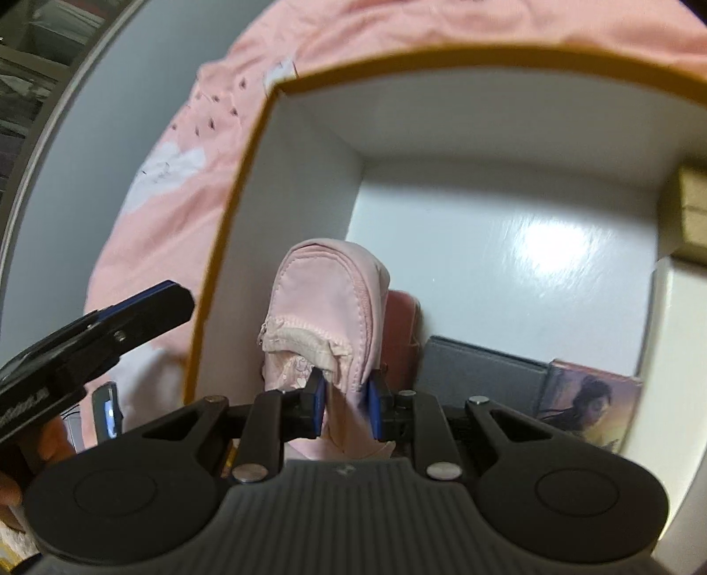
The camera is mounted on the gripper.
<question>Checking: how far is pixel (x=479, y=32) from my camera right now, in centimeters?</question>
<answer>19.2</answer>
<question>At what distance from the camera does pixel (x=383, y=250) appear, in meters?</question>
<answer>0.235</answer>
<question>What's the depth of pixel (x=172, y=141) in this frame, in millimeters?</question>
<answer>408</answer>
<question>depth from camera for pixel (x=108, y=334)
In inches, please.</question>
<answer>4.5</answer>
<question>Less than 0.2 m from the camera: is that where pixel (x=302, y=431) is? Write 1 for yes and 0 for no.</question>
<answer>1</answer>
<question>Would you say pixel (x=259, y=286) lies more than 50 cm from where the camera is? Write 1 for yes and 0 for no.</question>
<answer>0</answer>
